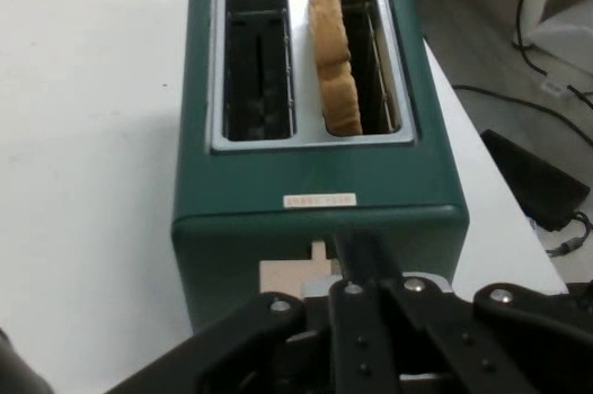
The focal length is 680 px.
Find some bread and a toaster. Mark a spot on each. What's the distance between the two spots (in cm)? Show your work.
Bread: at (330, 46), depth ≈ 30.4 cm
Toaster: at (313, 193), depth ≈ 29.7 cm
Difference in the image plane ≈ 6.6 cm
Depth difference = 30.4 - 29.7 = 0.7 cm
Total distance = √(difference in the image plane² + depth difference²) = √(6.6² + 0.7²) = 6.6 cm
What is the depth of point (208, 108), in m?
0.334
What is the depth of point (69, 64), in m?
0.614
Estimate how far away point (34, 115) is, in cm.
57.4
